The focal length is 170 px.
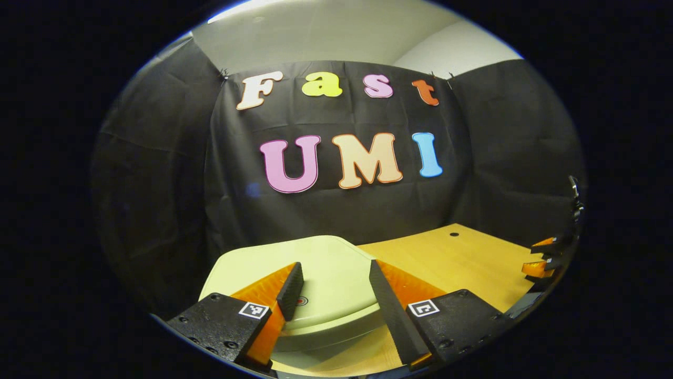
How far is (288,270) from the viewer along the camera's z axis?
121 millimetres

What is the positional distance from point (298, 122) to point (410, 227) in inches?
32.12

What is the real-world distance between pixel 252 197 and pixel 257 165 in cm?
16.6

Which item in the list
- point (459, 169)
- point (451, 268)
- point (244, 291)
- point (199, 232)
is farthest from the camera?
point (459, 169)

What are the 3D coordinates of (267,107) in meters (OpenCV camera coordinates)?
(-0.351, -0.486, 0.704)

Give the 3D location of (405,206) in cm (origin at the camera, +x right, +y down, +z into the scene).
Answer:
(34.7, 8.7, 78.5)

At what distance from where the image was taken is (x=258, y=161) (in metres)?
0.69

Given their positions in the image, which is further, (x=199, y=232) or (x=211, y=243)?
(x=211, y=243)

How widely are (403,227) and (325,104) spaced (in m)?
0.82

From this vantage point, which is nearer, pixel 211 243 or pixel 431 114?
pixel 211 243

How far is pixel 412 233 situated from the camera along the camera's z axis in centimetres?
79.3

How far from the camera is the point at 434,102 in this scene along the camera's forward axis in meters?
0.81

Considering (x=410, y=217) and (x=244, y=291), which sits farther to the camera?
(x=410, y=217)

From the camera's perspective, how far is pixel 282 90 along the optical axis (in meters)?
0.73

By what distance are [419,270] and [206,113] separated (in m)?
1.24

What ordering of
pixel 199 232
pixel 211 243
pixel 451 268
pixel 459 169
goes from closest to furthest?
pixel 451 268, pixel 199 232, pixel 211 243, pixel 459 169

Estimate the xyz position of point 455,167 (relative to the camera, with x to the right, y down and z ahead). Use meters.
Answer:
(0.707, -0.160, 0.805)

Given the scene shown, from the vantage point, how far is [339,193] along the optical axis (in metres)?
0.74

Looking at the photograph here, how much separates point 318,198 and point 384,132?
496 millimetres

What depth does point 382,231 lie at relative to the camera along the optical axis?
774 mm

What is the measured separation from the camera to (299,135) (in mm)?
717

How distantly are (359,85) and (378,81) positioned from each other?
5.99 inches

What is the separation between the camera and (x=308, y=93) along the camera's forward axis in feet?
2.45
